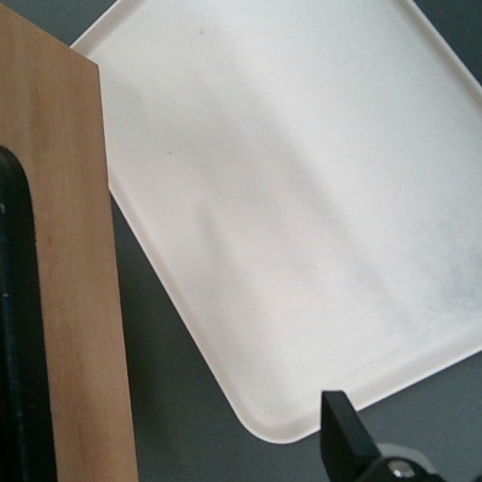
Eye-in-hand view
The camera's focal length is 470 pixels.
The black handle at column 10, row 310 is the target. How far do I shift sideways and vertically to align?
39 millimetres to the left; 39 millimetres up
